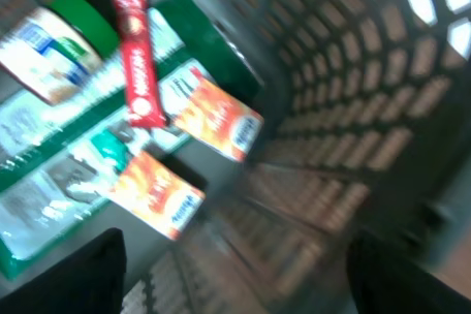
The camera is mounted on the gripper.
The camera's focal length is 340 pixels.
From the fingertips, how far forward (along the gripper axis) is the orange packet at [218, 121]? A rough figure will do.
roughly 22 cm
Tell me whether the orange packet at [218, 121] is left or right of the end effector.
left
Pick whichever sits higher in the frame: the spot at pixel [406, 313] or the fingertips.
the fingertips
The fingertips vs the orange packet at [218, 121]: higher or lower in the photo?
lower
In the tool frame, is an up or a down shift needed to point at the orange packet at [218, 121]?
down
